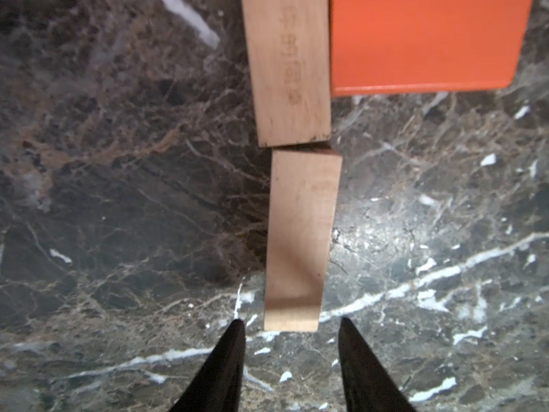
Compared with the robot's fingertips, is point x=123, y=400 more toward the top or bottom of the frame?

Bottom.

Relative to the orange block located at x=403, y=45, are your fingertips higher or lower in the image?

Lower.

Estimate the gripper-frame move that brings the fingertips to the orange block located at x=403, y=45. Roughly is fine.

Right 4 cm / up 10 cm / forward 2 cm.

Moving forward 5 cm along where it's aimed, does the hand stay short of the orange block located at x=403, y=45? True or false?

False.

